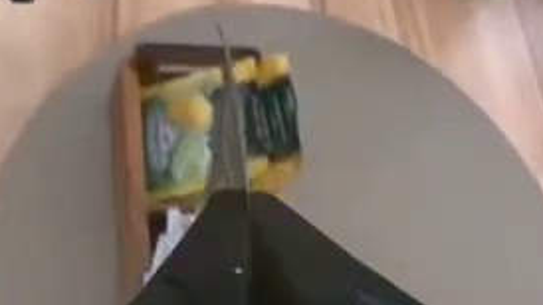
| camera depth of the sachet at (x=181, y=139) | 336 millimeters |
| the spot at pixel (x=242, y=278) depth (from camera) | 75 millimeters |
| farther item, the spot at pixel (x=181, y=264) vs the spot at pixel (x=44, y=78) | The spot at pixel (x=44, y=78) |
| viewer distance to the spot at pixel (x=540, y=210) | 466 millimeters |
